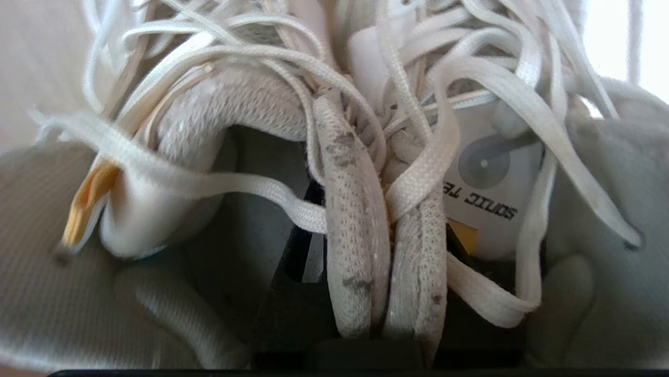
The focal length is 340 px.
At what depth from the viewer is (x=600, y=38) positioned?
33.5cm

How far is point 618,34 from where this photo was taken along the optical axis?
331 mm

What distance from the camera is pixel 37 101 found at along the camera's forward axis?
536mm

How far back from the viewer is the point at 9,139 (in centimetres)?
60.6

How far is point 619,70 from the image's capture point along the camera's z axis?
346 millimetres

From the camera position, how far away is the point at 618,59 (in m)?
0.343

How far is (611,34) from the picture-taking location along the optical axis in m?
0.332

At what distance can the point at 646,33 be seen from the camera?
327 millimetres
